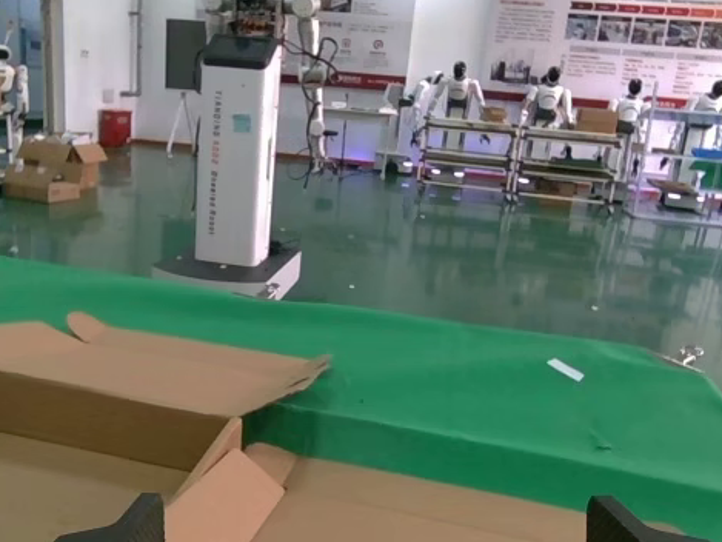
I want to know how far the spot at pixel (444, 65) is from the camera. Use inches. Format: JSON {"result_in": 250.6}
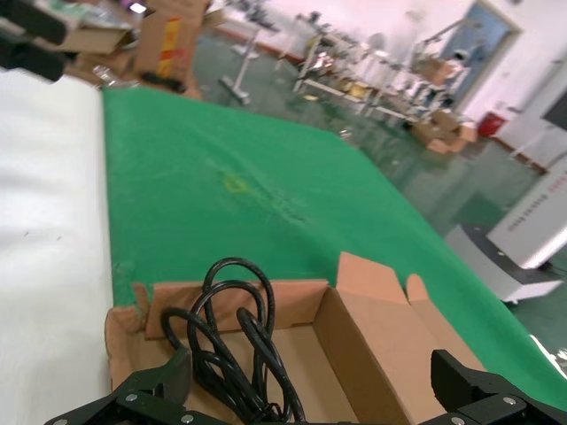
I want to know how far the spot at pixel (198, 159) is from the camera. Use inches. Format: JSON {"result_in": 21.2}
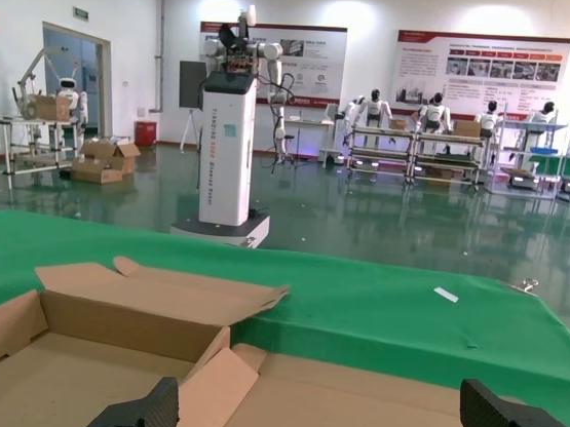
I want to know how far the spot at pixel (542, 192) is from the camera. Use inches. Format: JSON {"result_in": 218.8}
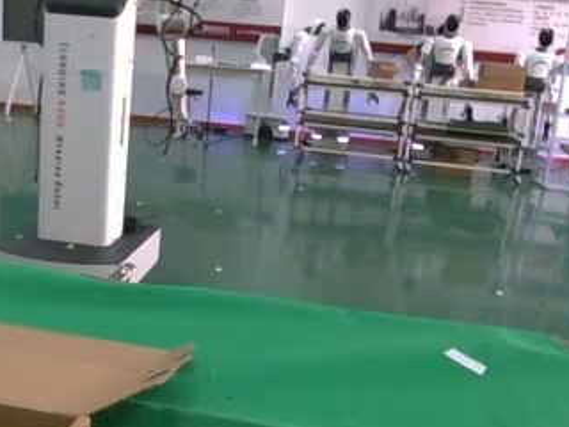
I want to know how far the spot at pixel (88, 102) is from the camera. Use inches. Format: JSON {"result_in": 97.6}
